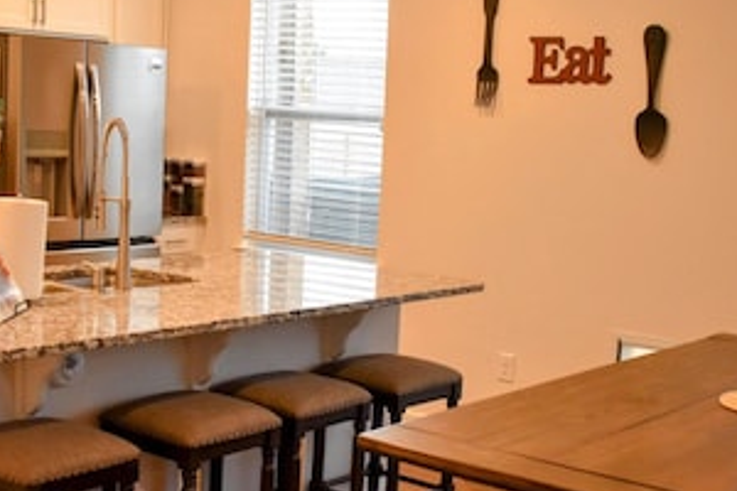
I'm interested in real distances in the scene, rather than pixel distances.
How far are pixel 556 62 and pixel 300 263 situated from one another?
1441 mm

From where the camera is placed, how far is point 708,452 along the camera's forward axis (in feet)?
7.76

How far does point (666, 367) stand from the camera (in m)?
3.17

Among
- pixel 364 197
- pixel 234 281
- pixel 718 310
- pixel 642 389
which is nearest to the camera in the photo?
pixel 642 389

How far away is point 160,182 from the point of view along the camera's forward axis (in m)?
6.13

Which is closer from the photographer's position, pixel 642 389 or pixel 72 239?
pixel 642 389

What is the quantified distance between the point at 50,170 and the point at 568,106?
2307 millimetres

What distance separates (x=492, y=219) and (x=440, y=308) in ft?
1.63

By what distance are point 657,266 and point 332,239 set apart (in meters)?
1.75

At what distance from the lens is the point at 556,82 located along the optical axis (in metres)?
5.18

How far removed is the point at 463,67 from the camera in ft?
17.9

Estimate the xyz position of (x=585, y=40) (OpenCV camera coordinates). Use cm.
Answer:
(89, -84, 509)

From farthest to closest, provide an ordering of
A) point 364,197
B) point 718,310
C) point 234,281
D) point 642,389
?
point 364,197 > point 718,310 > point 234,281 > point 642,389

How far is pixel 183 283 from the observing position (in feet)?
13.2

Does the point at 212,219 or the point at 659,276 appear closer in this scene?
the point at 659,276

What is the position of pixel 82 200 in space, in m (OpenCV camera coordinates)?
(-1.31, -0.21, 5.57)

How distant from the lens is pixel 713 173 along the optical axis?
4816mm

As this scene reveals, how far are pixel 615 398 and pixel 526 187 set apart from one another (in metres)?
2.58

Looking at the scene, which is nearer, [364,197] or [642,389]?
[642,389]

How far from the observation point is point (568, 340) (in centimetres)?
521

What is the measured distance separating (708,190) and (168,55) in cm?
306

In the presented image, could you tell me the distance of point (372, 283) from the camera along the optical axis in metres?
4.18

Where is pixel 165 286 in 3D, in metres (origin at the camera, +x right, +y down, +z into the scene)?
(-0.67, 0.13, 4.00)
